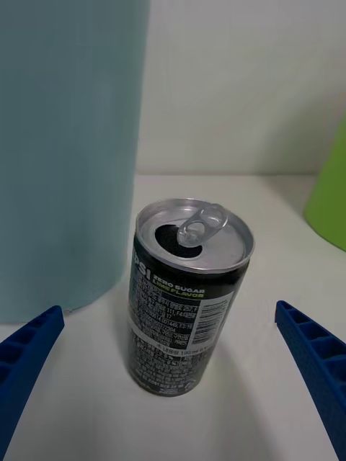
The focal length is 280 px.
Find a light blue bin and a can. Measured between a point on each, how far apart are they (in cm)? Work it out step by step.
Light blue bin: pixel (65, 158), depth ≈ 13.5 cm
Can: pixel (187, 288), depth ≈ 10.7 cm
Difference across the image ≈ 8.0 cm
Depth difference = 13.5 − 10.7 = 2.8 cm
Distance = √(difference across the image² + depth difference²) = √(8.0² + 2.8²) = 8.5 cm
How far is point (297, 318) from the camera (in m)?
0.134
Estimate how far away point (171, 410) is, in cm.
15.7
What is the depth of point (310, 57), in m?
0.362
